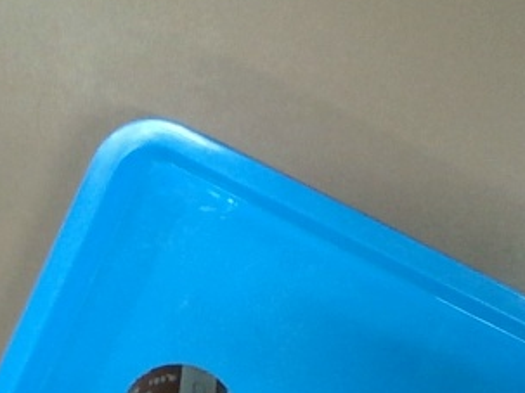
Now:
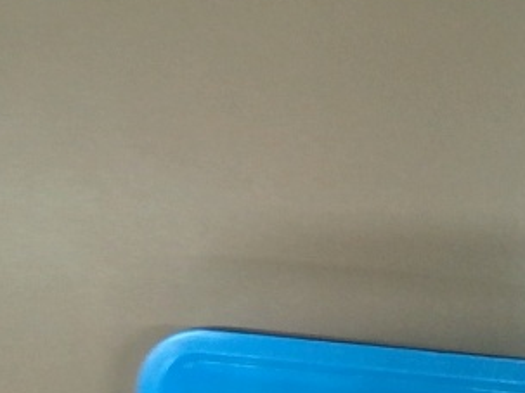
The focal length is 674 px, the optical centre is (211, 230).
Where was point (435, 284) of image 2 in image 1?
[447, 176]
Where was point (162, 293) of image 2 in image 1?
[154, 75]
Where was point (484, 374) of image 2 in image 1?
[457, 284]
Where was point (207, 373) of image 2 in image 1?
[170, 177]
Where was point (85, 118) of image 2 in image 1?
out of view
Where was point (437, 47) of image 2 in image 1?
out of view
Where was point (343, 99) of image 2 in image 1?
out of view
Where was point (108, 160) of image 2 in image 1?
out of view
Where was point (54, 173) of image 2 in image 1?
out of view
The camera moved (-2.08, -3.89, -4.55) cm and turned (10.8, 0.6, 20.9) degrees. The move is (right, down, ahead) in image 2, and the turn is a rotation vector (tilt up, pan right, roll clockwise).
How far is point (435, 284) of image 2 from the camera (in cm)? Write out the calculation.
In image 1: (447, 176)
Lens distortion: small
Corrected for the turn = (447, 176) rotated by (-10.8, -0.6, -20.9) degrees = (426, 222)
Disparity in y = 222 − 284 = -62 px
Pixels from centre = 222 − 230 = -8 px
Depth = (focal length × move down − pixels from centre × move ahead) ÷ disparity = (674 × (-3.89) − (-8) × (-4.55)) ÷ (-62) = (-2621.86 − 36.4) ÷ (-62) = -2658.26 ÷ (-62) = 42.9 cm
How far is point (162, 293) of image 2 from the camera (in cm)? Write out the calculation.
In image 1: (154, 75)
Lens distortion: small
Corrected for the turn = (154, 75) rotated by (-10.8, -0.6, -20.9) degrees = (120, 233)
Disparity in y = 233 − 293 = -60 px
Pixels from centre = 233 − 230 = 3 px
Depth = (focal length × move down − pixels from centre × move ahead) ÷ disparity = (674 × (-3.89) − 3 × (-4.55)) ÷ (-60) = (-2621.86 − (-13.65)) ÷ (-60) = -2608.21 ÷ (-60) = 43.5 cm
